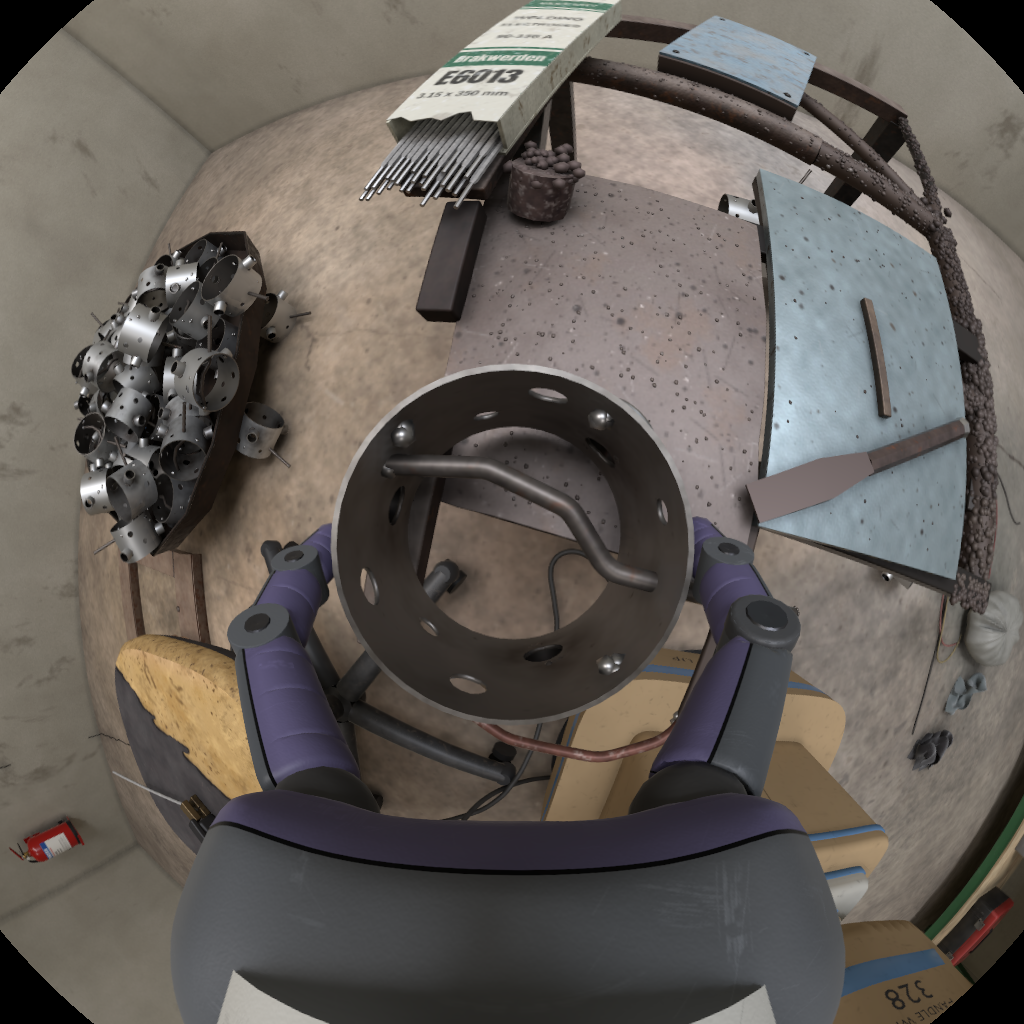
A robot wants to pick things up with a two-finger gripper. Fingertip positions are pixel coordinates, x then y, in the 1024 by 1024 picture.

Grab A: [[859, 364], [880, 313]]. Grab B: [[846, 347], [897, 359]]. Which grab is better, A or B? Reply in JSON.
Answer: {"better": "B", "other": "slips"}

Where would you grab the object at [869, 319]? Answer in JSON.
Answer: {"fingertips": [[858, 352], [889, 362]]}

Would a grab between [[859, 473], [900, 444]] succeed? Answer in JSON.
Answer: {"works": false, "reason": "too_narrow"}

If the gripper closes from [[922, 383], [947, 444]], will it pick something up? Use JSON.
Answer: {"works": false, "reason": "off_balance"}

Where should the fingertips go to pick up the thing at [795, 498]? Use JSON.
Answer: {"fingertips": [[870, 430], [886, 487]]}

